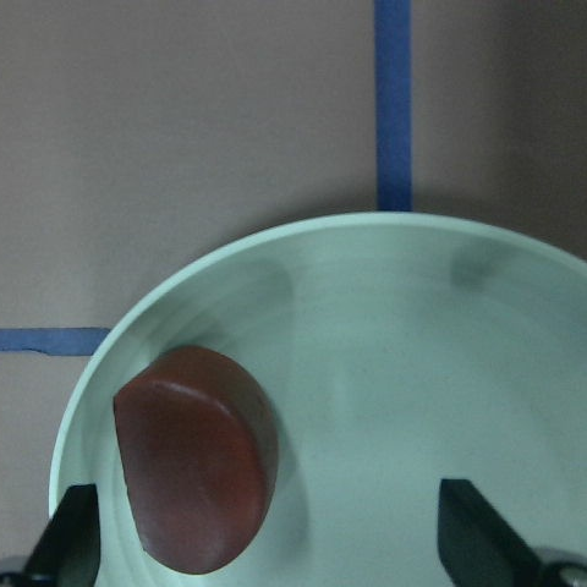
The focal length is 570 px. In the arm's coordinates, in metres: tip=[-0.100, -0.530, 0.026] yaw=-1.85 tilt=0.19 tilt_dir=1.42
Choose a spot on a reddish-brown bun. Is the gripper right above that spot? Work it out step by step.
Reddish-brown bun: at (193, 471)
Where the gripper would land: (265, 499)
Error right in the picture ~ -0.019 m
Error up in the picture ~ 0.011 m
Picture right, in the arm's axes = (cos(yaw), sin(yaw)) = (cos(-1.85), sin(-1.85)) = (-0.276, -0.961)
Picture up, in the arm's axes = (-sin(yaw), cos(yaw)) = (0.961, -0.276)
Move = error right * picture right + error up * picture up = -0.019 * (-0.276, -0.961) + 0.011 * (0.961, -0.276) = (0.016, 0.015) m
Goal = tip + move = (-0.100, -0.530) + (0.016, 0.015) = (-0.084, -0.515) m
Distance to move = sqrt(0.016**2 + 0.015**2) = 0.022 m
Lined up (within 0.02 m)? 0.022 >= 0.02, so no
